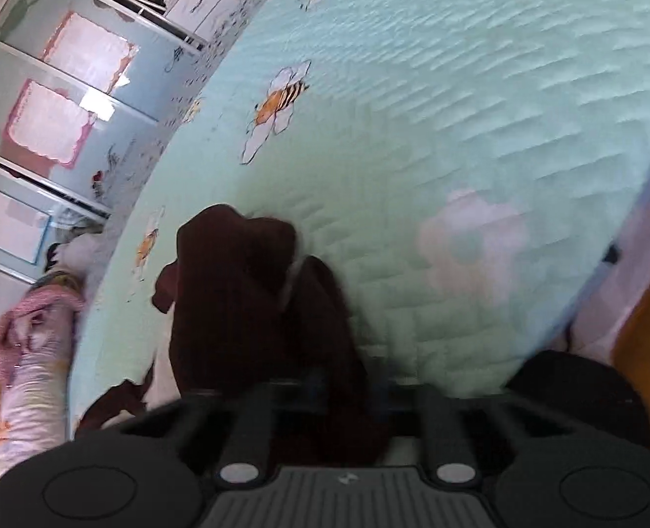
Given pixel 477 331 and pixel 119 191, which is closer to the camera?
pixel 477 331

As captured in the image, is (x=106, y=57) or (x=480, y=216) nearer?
(x=480, y=216)

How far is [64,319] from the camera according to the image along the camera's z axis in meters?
1.248

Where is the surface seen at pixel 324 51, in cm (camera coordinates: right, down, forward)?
(-0.4, -22.0, 33.7)

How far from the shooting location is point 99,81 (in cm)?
179.5

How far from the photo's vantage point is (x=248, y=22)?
85.6 centimetres

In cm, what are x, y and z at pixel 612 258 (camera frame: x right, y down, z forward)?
(9.6, -0.3, 9.7)

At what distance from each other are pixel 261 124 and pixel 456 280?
1.015ft

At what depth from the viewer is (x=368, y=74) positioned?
253 mm

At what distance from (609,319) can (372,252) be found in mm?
113

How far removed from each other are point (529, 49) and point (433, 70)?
64mm

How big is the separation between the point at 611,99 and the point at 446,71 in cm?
10.4

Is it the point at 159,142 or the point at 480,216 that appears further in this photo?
the point at 159,142

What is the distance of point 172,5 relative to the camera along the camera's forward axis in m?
1.764

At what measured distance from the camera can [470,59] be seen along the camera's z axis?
6.98 inches

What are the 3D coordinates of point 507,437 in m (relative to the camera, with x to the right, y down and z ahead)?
(0.035, 0.034, 0.060)

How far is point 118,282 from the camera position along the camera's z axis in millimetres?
721

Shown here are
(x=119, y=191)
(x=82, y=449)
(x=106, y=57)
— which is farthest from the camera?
(x=119, y=191)

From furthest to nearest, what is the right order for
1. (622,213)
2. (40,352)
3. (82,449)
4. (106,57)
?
1. (106,57)
2. (40,352)
3. (622,213)
4. (82,449)

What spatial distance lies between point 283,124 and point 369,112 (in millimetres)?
124

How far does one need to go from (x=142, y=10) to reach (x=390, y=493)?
8.579 ft

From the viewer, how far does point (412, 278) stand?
6.15 inches

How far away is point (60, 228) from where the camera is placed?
2072 millimetres
